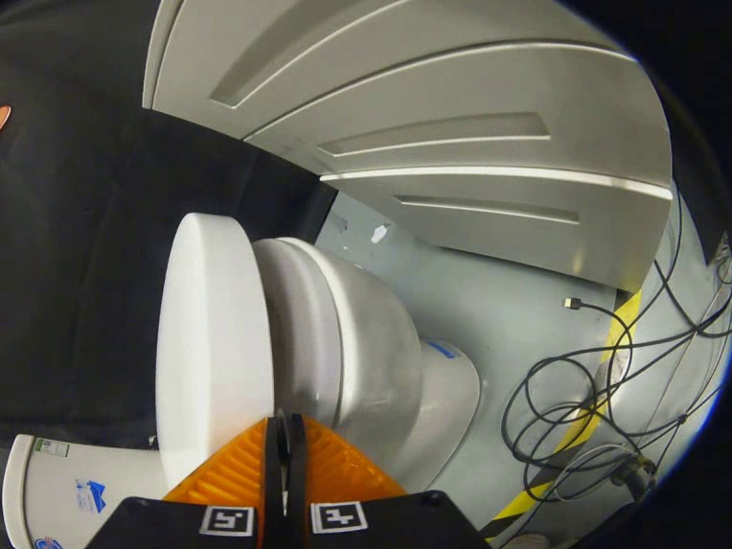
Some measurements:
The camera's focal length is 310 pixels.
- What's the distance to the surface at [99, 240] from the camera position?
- 25.9 inches
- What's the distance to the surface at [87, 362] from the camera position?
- 28.5 inches
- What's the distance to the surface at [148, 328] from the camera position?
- 34.0 inches
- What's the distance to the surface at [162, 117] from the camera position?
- 25.9 inches
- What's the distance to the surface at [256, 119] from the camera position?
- 10.2 inches
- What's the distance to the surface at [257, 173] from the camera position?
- 36.5 inches
